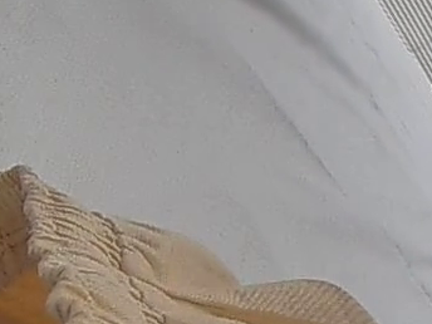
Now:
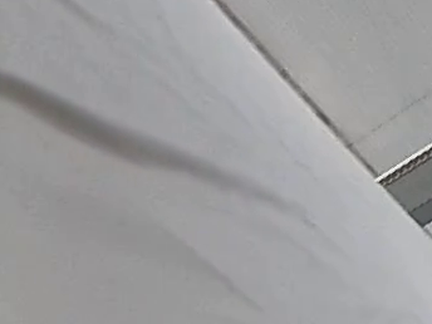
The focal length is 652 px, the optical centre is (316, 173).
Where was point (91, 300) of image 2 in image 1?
[162, 123]
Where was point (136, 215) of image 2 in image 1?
[215, 42]
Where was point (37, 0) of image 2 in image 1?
out of view
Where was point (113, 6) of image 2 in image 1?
out of view
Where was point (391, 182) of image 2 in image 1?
out of view
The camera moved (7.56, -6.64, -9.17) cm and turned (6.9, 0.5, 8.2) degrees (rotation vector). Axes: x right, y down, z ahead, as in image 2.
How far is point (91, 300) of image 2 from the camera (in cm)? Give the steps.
Match in image 1: (162, 123)
Lens distortion: too large to triangulate
Depth ≈ 47.6 cm
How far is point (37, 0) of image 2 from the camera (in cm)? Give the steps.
Match in image 1: out of view, so can't triangulate
Depth ≈ 63.3 cm
